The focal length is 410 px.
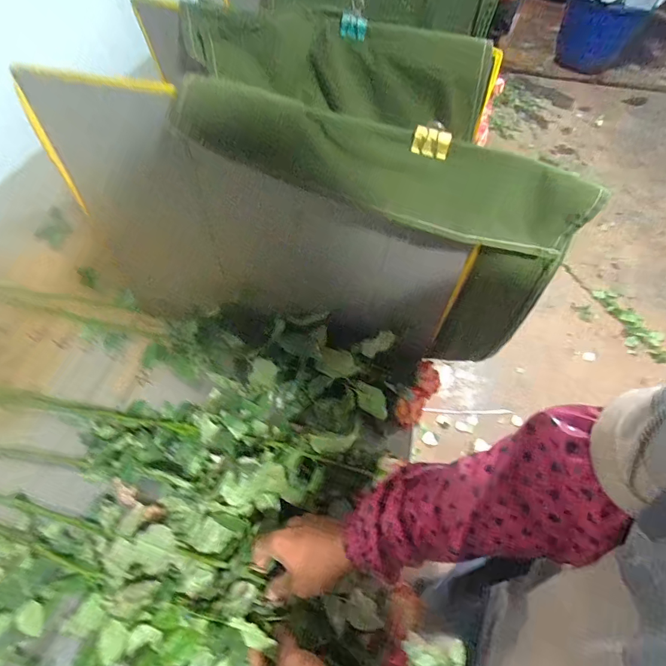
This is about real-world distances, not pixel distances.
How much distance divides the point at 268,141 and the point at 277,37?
0.24 meters

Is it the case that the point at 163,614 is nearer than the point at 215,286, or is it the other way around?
the point at 163,614

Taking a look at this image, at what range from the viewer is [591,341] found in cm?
155.0

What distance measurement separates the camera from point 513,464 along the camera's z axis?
35.3 cm

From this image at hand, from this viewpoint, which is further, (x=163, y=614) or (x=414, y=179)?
(x=163, y=614)

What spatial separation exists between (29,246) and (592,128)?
2675 mm

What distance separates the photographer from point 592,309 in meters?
1.65

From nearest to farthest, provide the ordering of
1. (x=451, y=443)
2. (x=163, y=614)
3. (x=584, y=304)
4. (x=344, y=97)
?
(x=163, y=614) < (x=344, y=97) < (x=451, y=443) < (x=584, y=304)

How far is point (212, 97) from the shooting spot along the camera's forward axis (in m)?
0.38

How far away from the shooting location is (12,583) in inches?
19.18

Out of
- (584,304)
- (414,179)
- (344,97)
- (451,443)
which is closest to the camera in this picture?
(414,179)

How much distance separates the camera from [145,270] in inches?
24.12

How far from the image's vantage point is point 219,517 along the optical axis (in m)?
0.52

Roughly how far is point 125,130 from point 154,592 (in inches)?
20.10

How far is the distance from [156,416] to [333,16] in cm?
58.9

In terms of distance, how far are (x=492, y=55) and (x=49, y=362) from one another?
76.3cm

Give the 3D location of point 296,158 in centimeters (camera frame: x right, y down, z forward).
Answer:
(-3.5, -17.0, 39.7)

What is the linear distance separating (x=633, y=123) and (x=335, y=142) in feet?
8.60

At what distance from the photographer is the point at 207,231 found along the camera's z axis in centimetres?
53.9

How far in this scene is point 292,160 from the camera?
399 mm

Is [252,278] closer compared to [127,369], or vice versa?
[252,278]

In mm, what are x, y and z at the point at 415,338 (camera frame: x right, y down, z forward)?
(128, 9, 624)

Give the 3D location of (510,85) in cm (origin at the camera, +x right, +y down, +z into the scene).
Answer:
(105.8, -147.2, 238.5)
